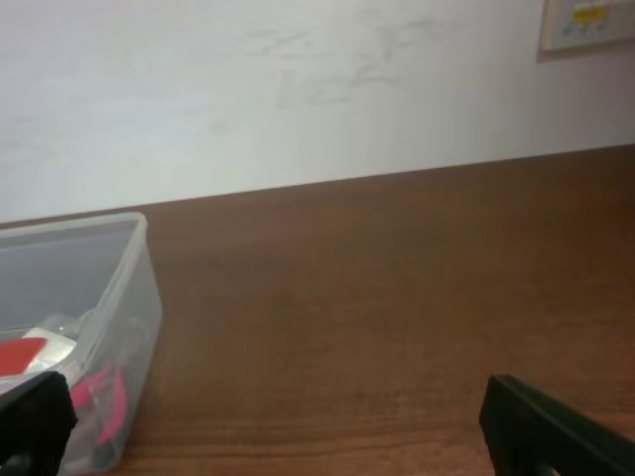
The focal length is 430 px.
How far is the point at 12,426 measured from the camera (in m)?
0.07

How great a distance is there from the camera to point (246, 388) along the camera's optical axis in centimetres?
30.9

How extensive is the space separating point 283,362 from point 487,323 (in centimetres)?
16.3

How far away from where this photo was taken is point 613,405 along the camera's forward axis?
28.2 cm

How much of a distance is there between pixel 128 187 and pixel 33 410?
22.80 inches

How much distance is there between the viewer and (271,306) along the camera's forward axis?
388 millimetres

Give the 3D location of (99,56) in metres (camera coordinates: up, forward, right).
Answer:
(0.229, 0.511, -0.274)

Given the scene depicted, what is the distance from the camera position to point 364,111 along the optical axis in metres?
0.58

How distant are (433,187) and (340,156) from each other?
132mm

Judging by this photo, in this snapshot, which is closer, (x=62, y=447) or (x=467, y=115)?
(x=62, y=447)

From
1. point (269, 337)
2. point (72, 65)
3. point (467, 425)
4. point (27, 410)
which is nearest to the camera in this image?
point (27, 410)

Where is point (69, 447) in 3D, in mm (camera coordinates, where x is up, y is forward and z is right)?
(-123, 236, -145)

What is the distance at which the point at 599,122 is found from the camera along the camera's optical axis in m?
0.62

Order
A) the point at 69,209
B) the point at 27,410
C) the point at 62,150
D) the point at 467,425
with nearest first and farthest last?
the point at 27,410 < the point at 467,425 < the point at 62,150 < the point at 69,209

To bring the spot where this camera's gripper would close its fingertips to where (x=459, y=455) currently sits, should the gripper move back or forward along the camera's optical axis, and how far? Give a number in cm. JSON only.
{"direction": "forward", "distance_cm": 16.4}

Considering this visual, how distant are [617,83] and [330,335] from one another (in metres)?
0.53

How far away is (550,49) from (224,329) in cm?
52.1

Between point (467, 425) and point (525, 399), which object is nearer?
point (525, 399)

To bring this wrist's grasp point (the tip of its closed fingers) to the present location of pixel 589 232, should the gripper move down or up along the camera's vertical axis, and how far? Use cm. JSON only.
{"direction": "up", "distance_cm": 4.1}

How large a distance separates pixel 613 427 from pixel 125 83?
0.58 m

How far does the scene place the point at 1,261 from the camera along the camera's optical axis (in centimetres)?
34.8

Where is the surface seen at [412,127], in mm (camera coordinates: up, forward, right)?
(150, 598, 126)

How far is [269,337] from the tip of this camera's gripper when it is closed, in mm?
264

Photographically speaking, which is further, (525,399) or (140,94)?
(140,94)

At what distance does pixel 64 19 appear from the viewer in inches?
19.16

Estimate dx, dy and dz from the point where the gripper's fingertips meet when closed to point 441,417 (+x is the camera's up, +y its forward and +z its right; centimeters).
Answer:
(-7.9, 18.6, 8.7)

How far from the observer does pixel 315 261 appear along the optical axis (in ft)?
1.46
